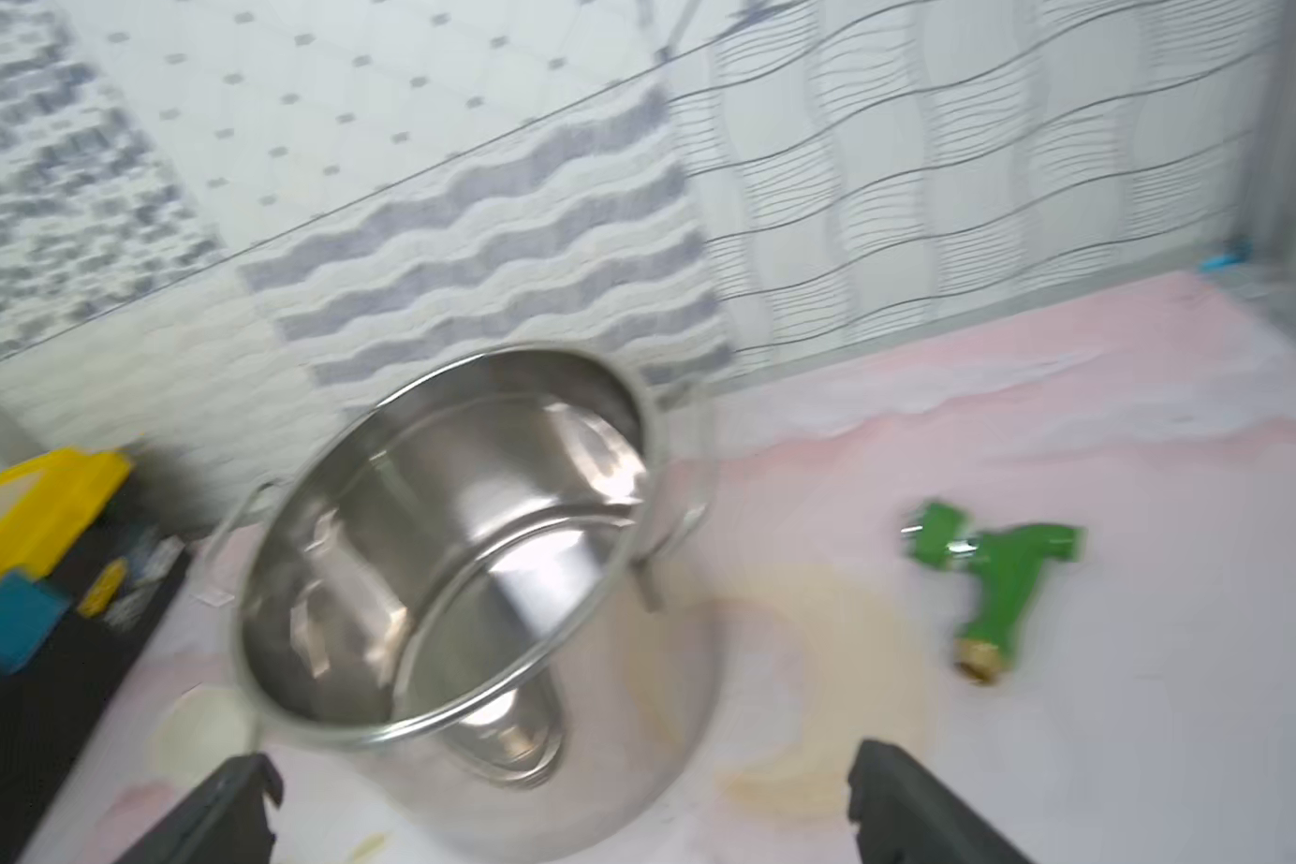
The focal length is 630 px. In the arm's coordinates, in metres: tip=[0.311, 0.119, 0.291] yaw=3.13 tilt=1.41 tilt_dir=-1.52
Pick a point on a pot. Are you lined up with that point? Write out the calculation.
Pot: at (638, 750)
Where the gripper would land, going straight down: below the picture
Error right in the picture ≈ -0.043 m
Error up in the picture ≈ 0.124 m
Picture right, in the arm's axes = (cos(yaw), sin(yaw)) = (cos(3.13), sin(3.13)) = (-1.000, 0.012)
Picture up, in the arm's axes = (-sin(yaw), cos(yaw)) = (-0.012, -1.000)
Move = error right × picture right + error up × picture up = -0.043 × (-1.000, 0.012) + 0.124 × (-0.012, -1.000) = (0.042, -0.125) m
Target = tip + move = (0.311, 0.119) + (0.042, -0.125) = (0.353, -0.006) m
Distance to move = √(0.042² + (-0.125)²) = 0.132 m
Lined up (within 0.02 m)? 0.132 ≥ 0.02, so no
